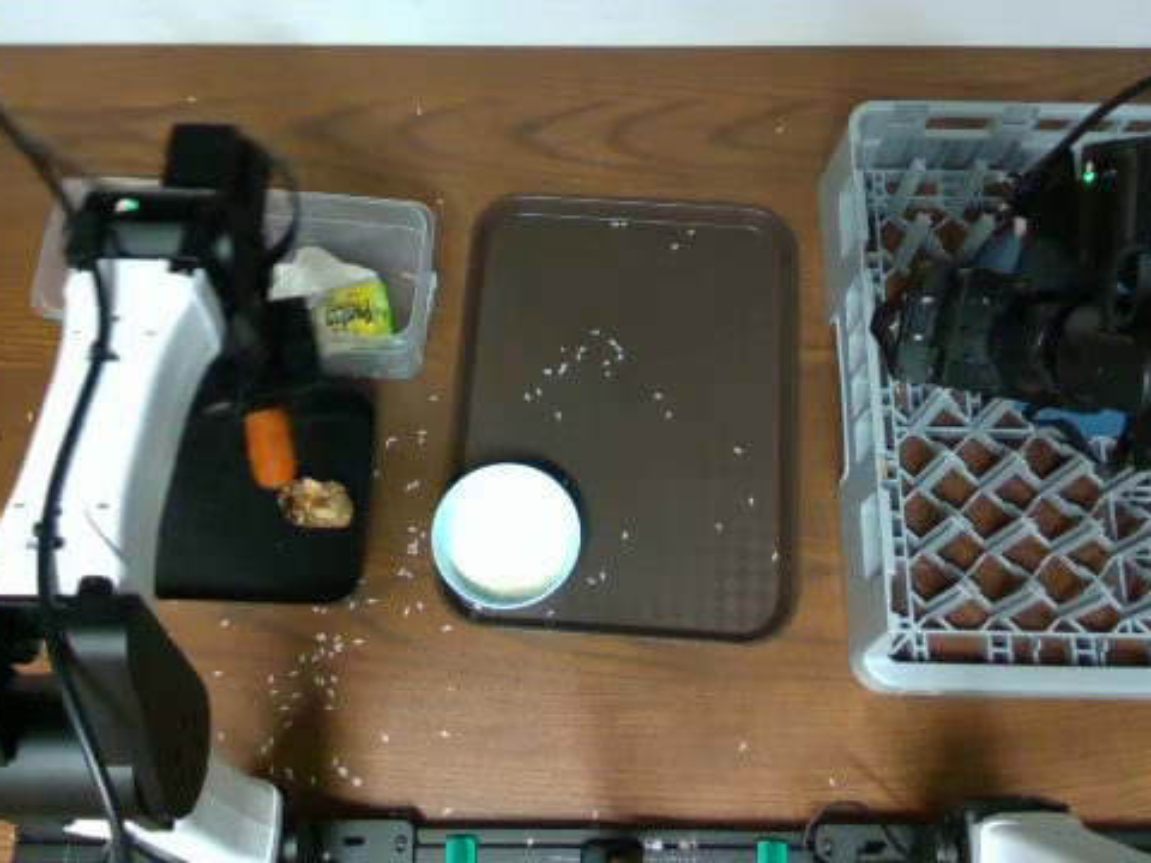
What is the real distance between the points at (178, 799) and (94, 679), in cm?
8.1
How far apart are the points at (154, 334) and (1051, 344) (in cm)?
43.5
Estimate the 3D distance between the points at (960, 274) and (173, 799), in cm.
47.0
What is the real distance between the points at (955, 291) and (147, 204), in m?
0.427
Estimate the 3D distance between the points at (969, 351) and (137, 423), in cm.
42.8
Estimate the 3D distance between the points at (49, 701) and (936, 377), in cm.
47.0
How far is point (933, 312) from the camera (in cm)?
61.0
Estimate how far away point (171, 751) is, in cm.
46.4
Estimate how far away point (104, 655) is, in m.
0.419
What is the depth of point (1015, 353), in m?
0.572
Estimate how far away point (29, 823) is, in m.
0.476
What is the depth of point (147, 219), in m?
0.548
